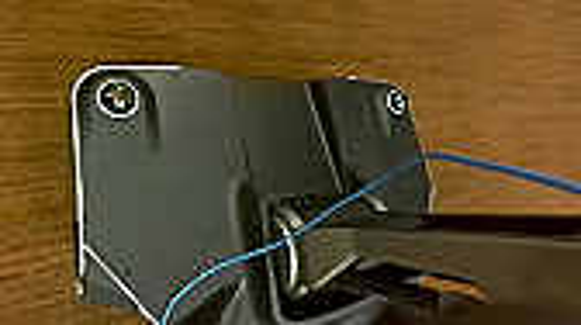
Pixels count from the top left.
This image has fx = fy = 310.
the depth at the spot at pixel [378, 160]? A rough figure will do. 63 centimetres.
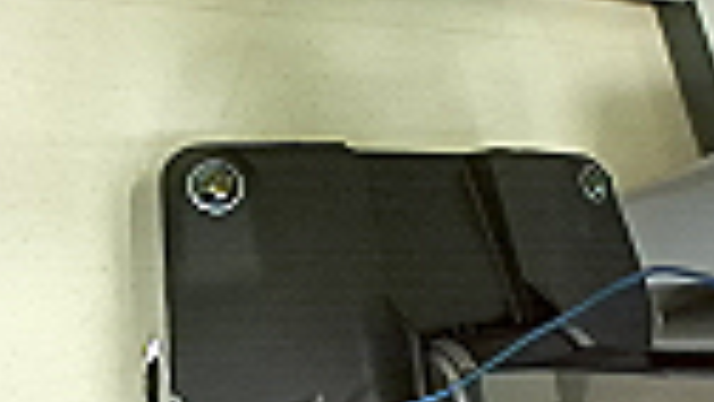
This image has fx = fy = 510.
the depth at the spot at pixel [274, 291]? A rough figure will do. 53 centimetres.
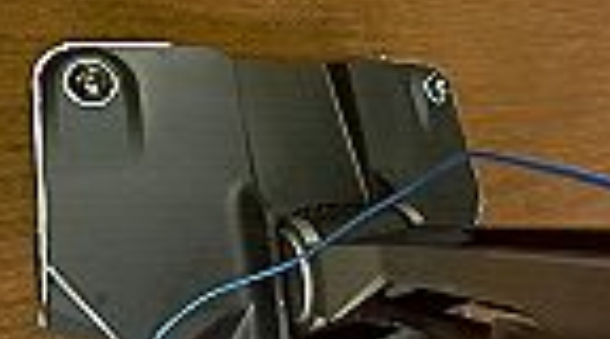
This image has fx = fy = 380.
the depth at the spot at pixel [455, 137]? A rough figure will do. 69 centimetres.
